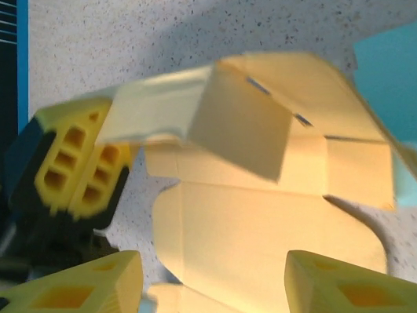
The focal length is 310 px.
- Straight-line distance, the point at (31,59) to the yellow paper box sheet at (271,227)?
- 53.9 centimeters
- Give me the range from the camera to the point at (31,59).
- 55.0 centimeters
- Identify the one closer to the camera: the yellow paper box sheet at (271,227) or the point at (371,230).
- the point at (371,230)
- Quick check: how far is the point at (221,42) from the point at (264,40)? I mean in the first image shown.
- 4.3 centimeters
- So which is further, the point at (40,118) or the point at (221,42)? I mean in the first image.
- the point at (221,42)
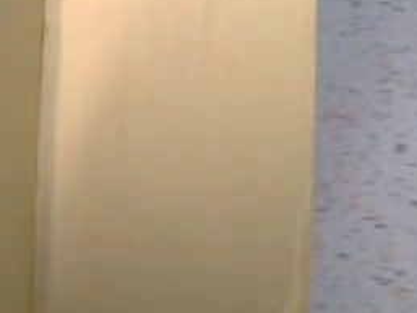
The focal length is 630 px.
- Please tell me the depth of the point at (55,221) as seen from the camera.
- 7.9 centimeters
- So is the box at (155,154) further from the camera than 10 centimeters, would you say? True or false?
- false
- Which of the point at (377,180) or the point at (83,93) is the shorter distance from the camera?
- the point at (83,93)
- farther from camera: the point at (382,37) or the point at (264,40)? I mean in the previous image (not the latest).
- the point at (264,40)
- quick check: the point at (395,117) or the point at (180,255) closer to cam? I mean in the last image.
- the point at (180,255)
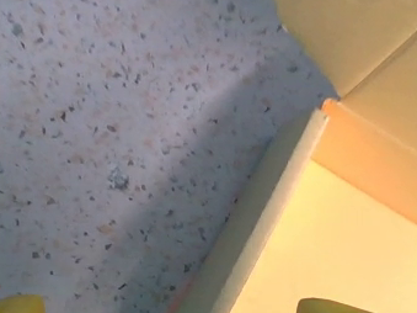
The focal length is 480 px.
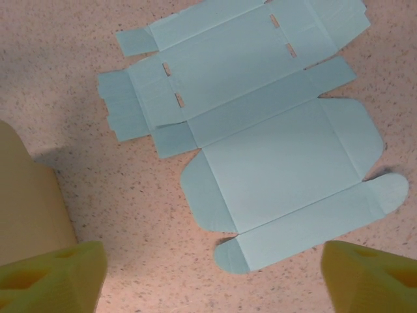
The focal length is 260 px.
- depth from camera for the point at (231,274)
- 26.1 centimeters
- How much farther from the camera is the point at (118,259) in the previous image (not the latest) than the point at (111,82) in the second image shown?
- 9.1 centimeters
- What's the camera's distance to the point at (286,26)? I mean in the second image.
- 8.8 centimeters
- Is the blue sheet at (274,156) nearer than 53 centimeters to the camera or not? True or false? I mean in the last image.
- true
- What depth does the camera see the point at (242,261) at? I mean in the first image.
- 25.0 centimeters
